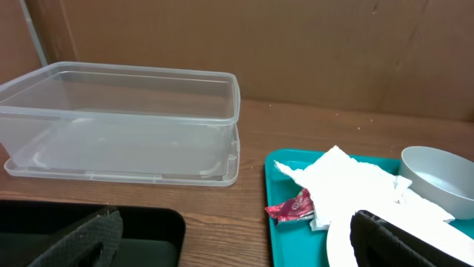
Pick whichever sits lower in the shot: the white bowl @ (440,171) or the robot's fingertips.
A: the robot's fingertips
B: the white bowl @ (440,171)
A: the robot's fingertips
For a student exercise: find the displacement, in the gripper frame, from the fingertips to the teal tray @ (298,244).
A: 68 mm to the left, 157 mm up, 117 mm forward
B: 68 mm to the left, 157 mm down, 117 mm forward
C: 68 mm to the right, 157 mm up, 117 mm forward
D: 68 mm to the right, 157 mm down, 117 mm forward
D: 68 mm to the right, 157 mm down, 117 mm forward
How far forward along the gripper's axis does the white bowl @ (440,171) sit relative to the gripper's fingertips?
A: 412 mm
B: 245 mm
B: 245 mm
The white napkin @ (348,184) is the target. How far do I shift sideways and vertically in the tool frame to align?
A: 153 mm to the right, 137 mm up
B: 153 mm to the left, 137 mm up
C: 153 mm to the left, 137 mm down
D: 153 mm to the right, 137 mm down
D: 153 mm to the right, 137 mm down
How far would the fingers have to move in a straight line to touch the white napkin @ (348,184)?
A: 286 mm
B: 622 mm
A: 286 mm
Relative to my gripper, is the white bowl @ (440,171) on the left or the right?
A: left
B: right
B: right
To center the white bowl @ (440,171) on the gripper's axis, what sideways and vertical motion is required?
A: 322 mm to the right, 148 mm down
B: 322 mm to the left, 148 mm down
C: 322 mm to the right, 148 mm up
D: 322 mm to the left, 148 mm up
A: 322 mm to the right, 148 mm down
